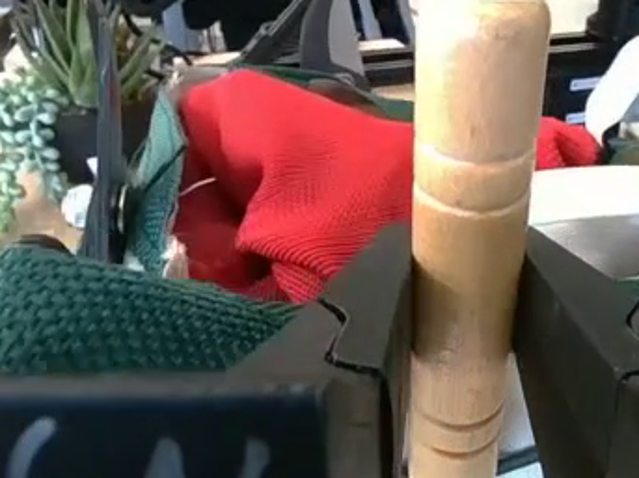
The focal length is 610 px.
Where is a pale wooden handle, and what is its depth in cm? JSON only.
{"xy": [485, 19], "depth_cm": 7.5}
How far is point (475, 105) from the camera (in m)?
0.079
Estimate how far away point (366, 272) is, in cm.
8.4
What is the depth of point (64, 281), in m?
0.090
